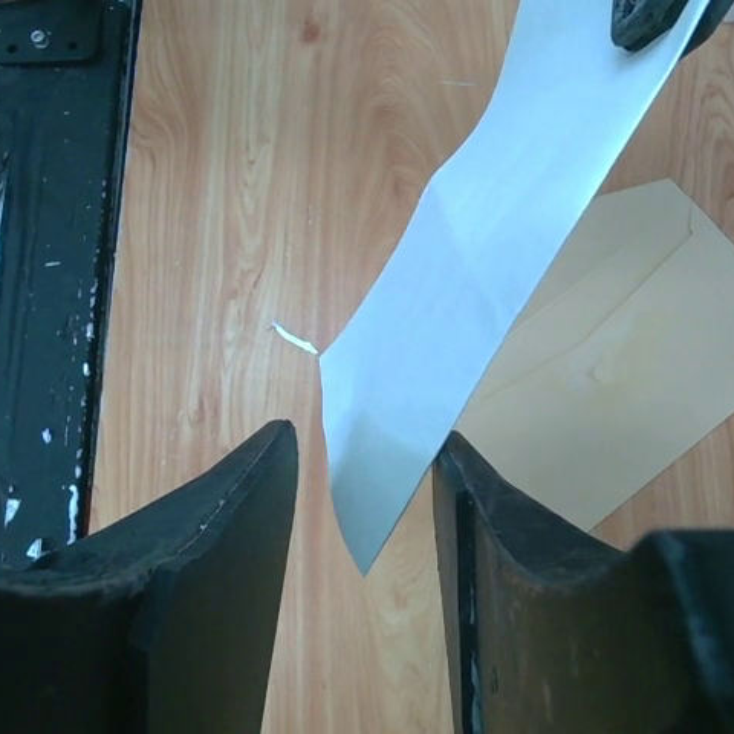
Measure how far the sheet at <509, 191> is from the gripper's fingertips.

Right now, the sheet at <509, 191> is 6.4 cm from the gripper tips.

